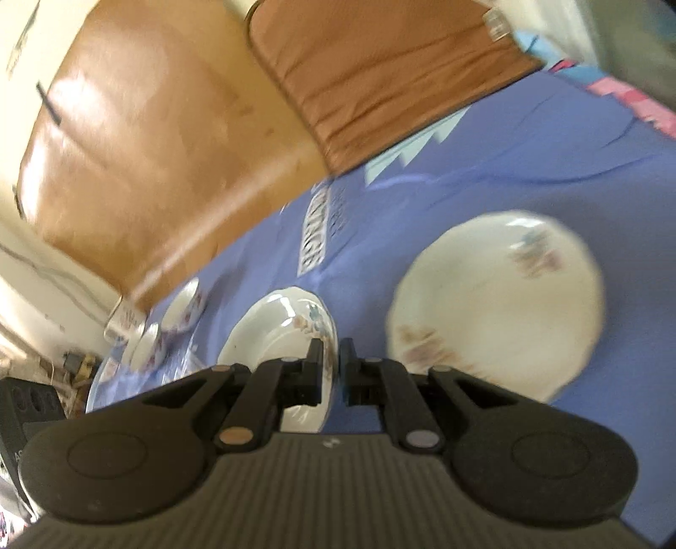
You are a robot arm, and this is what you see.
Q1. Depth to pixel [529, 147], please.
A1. 8.1 inches

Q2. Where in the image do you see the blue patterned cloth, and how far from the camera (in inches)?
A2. [528, 161], 7.8 inches

